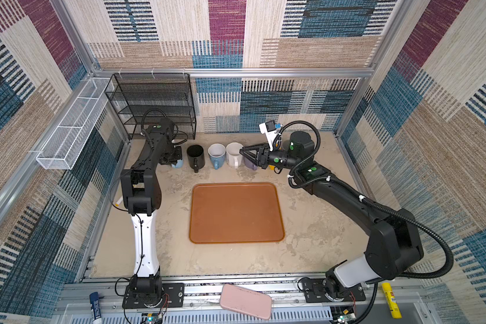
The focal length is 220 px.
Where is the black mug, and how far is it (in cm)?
(195, 154), 102.1 cm
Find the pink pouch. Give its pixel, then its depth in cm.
(258, 305), 71.6 cm
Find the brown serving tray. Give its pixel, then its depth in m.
(238, 212), 0.940 m
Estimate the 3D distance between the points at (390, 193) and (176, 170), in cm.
92.3
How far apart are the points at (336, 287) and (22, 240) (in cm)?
91.9
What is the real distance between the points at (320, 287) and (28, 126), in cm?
105.1
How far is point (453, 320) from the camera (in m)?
0.669
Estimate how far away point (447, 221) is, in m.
0.663
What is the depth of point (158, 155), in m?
0.706
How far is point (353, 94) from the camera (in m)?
1.083
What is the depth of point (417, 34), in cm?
75.1
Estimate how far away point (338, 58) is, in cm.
94.7
